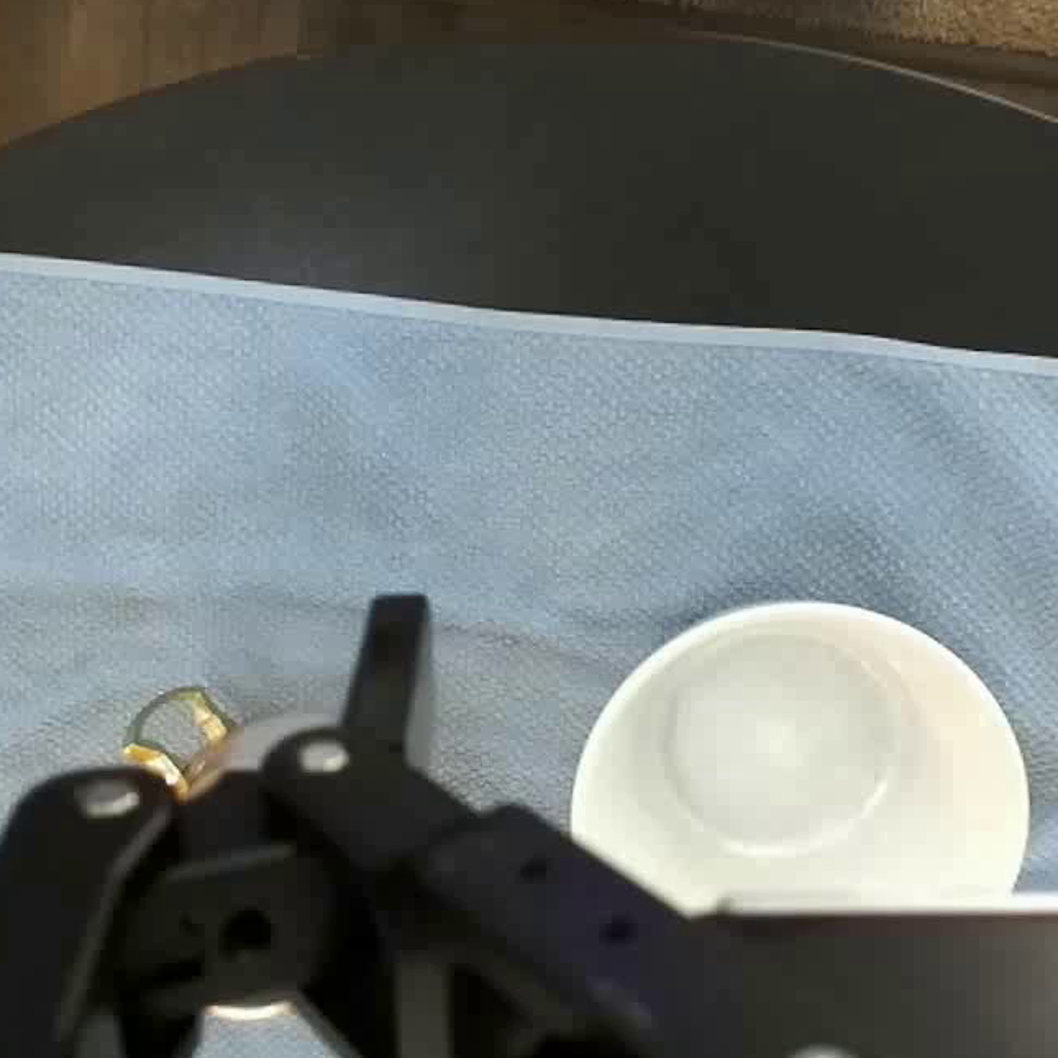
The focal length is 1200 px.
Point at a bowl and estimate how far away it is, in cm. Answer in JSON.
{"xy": [796, 743], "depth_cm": 48.2}
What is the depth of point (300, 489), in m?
0.49
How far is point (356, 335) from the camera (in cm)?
47.1
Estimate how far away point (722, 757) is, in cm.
48.4
